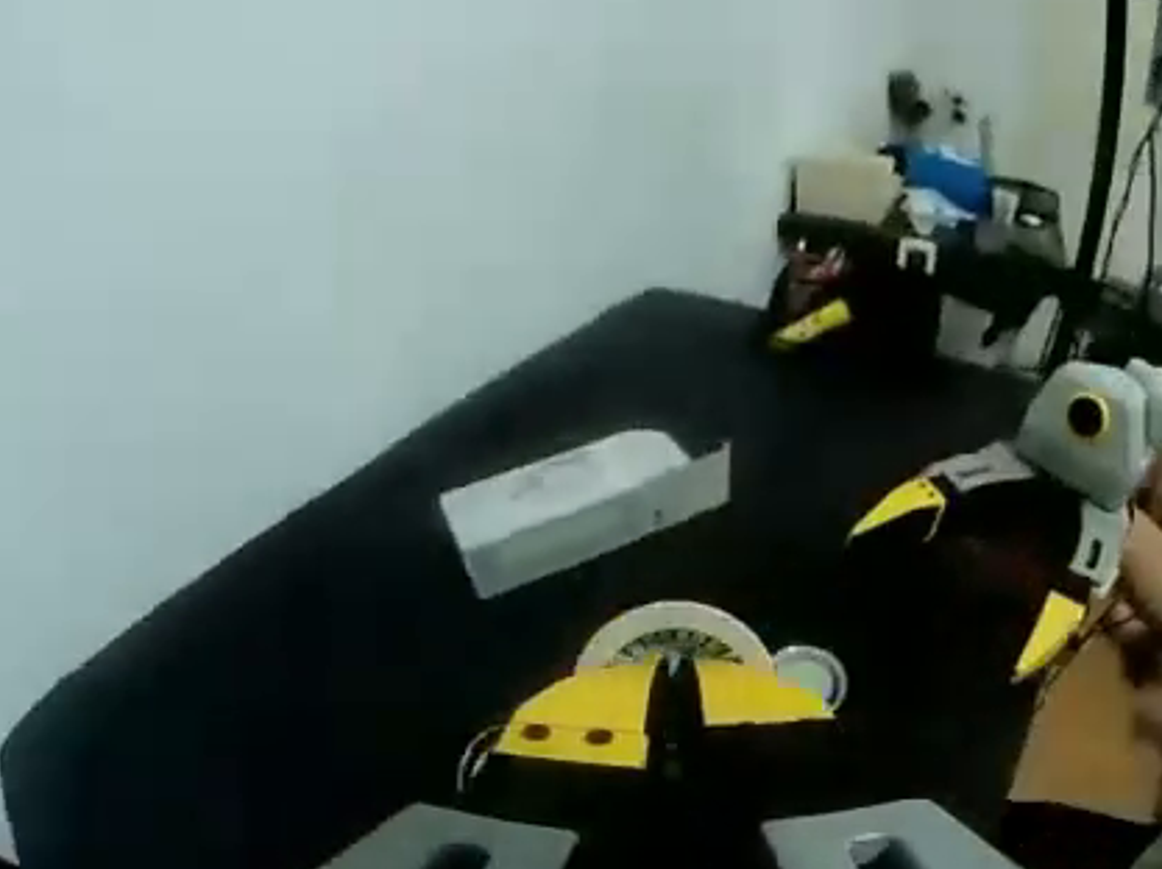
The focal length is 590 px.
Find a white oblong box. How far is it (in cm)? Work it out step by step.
Location: (583, 508)
Opposite edges: (574, 448), (611, 554)
Size in the image = √((611 − 574)² + (554 − 448)²) = 112 px
True size ≈ 9.5 cm
Distance = focal length × true size / size in the image = 590 × 9.5 / 112 = 50.0 cm
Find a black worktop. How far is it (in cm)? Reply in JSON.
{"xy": [310, 650], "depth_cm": 40.0}
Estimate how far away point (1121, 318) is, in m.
0.629
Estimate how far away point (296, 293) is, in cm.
50.1
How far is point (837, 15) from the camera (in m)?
1.308
